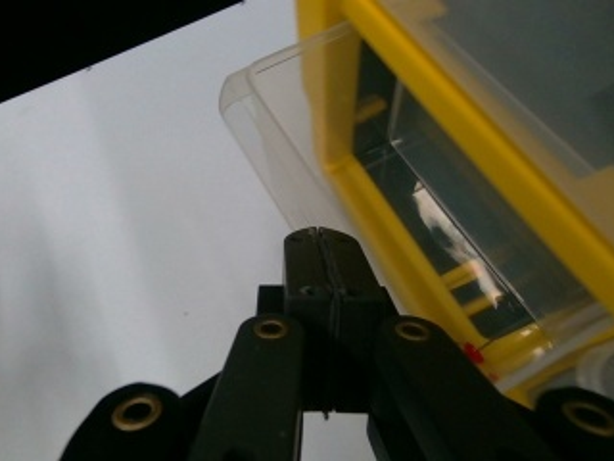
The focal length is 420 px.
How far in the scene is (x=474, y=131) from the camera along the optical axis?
0.11 m

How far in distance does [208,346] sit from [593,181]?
0.564 ft

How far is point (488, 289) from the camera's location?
0.611ft

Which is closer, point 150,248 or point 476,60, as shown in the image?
point 476,60

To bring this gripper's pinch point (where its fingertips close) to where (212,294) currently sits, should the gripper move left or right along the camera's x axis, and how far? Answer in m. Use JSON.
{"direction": "left", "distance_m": 0.050}

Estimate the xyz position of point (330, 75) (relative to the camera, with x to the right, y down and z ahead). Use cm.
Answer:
(0.9, -6.2, 16.8)

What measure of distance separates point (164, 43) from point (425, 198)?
22.8cm

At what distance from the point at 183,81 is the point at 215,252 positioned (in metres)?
0.14

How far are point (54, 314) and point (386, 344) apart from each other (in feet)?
0.69

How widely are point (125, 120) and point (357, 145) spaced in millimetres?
163

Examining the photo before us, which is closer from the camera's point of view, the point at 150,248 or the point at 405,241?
the point at 405,241

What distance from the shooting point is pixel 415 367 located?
0.204ft

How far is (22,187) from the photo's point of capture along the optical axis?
0.830ft

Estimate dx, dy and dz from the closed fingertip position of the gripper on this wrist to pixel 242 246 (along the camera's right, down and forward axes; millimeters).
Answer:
(-36, 2, 115)

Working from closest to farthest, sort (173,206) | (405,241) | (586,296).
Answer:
1. (586,296)
2. (405,241)
3. (173,206)

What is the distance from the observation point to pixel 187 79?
11.31 inches

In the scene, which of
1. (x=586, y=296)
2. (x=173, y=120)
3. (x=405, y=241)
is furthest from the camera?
(x=173, y=120)

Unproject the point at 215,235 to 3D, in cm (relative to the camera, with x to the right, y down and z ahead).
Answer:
(-5.2, 0.3, 23.2)

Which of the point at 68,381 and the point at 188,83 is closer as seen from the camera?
the point at 68,381

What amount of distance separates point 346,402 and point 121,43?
342 mm

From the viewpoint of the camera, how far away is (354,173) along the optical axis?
0.706 ft

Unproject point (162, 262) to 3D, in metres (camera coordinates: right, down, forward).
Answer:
(-0.081, 0.018, 0.226)

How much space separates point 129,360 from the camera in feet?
0.67

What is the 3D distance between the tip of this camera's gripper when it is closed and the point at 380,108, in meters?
0.11

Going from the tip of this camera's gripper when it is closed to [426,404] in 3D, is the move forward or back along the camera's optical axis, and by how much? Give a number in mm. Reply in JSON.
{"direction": "back", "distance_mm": 58}

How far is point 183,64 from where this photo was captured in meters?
0.29

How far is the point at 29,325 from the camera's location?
213 millimetres
